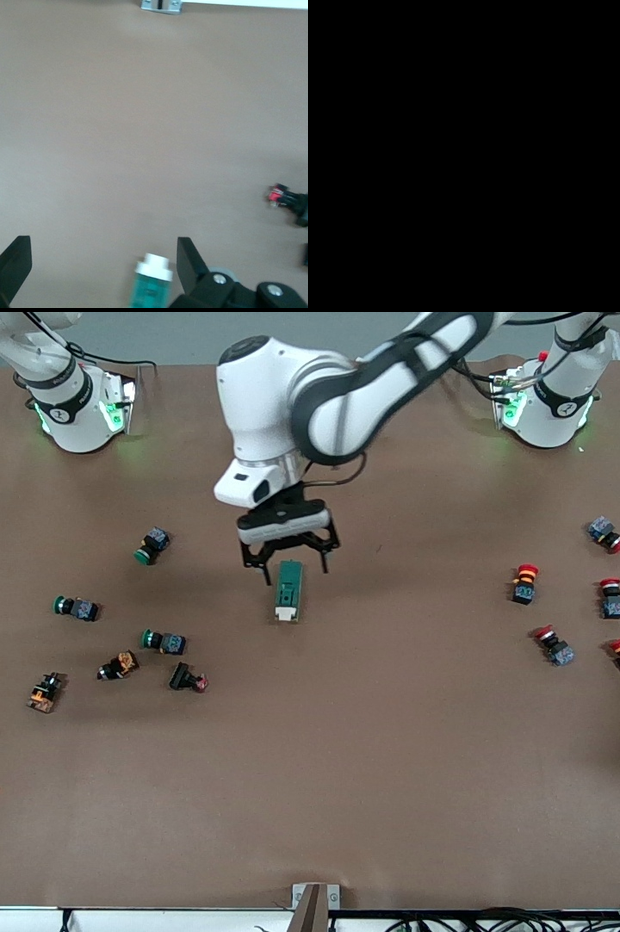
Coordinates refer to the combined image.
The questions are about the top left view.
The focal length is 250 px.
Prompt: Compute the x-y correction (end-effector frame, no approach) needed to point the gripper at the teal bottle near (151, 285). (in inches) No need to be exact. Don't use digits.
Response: right: two inches, down: four inches

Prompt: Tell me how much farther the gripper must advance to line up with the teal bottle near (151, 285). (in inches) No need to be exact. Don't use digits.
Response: five inches

